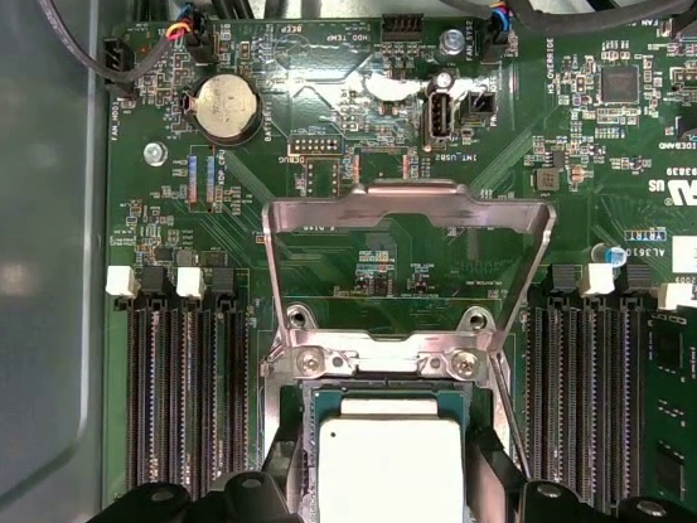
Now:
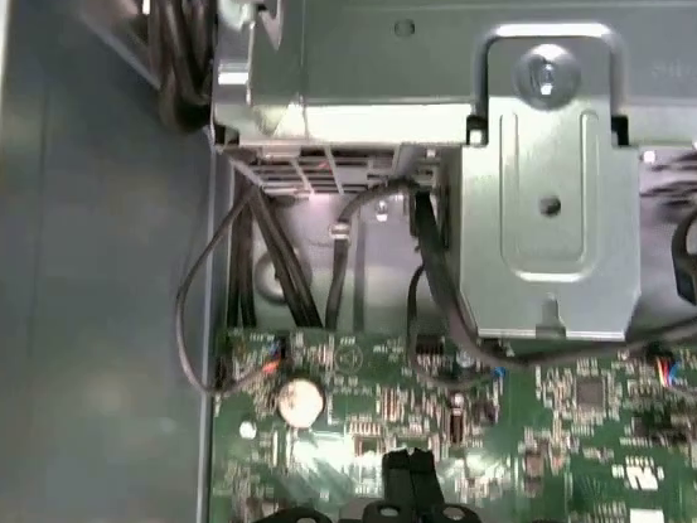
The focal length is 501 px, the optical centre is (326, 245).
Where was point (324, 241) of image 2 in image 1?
out of view
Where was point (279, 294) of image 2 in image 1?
out of view
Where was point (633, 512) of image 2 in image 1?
[676, 238]
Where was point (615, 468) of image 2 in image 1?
[653, 181]
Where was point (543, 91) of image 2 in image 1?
out of view
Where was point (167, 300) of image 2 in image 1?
out of view
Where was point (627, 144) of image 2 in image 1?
out of view
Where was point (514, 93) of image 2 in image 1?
out of view
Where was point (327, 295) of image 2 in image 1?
out of view
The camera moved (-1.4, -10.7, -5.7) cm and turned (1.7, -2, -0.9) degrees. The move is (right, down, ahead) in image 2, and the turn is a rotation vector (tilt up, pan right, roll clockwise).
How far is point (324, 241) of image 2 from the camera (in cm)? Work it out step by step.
Same point in image 1: out of view, so can't triangulate
Depth by eye ≈ 24.0 cm
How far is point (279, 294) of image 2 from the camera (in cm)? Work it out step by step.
Same point in image 1: out of view, so can't triangulate
Depth by eye ≈ 23.9 cm
